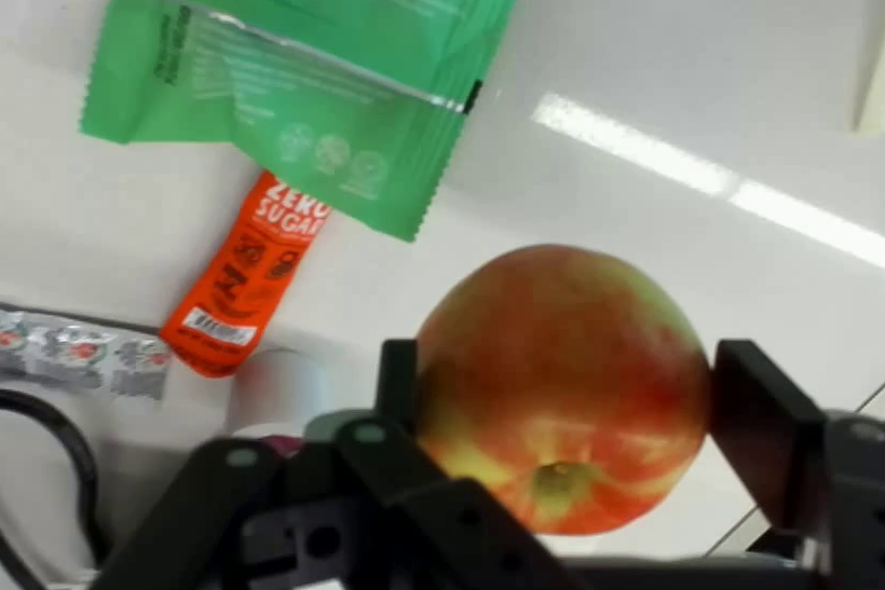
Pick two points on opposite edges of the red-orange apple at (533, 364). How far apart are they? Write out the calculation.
True span ~ 5.9 cm
Opposite edges: (442, 300), (686, 471)
Span in pixels = sqrt((686 - 442)**2 + (471 - 300)**2) = 298 px
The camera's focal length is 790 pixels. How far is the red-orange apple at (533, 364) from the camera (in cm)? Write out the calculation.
Depth = focal length * true span / span in pixels = 790 * 5.9 / 298 = 15.6 cm
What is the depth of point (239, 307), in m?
0.264
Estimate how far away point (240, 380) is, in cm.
28.9
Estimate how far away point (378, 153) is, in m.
0.219
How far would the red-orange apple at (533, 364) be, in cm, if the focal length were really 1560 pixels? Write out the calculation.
Depth = focal length * true span / span in pixels = 1560 * 5.9 / 298 = 30.9 cm
